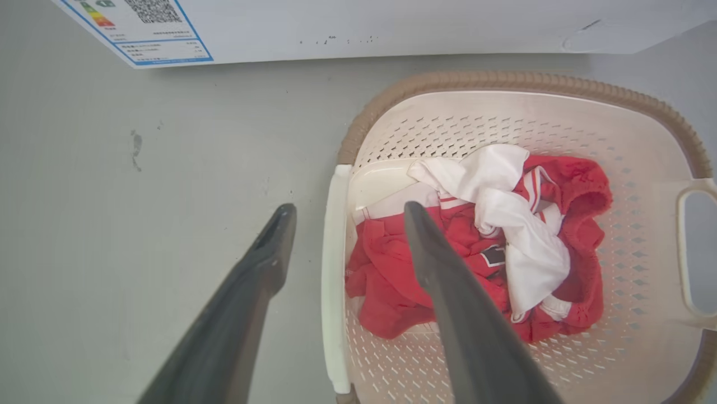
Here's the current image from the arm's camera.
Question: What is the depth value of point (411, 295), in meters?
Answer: I'd estimate 0.261 meters.

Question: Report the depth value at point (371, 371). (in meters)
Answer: Somewhere near 0.205 meters.

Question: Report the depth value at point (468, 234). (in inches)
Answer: It's roughly 11.3 inches from the lens.

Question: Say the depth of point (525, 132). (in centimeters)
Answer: That's 26.3 centimeters.

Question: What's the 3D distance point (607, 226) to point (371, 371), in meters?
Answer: About 0.276 meters apart.

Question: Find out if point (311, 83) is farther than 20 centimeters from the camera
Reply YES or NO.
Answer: YES

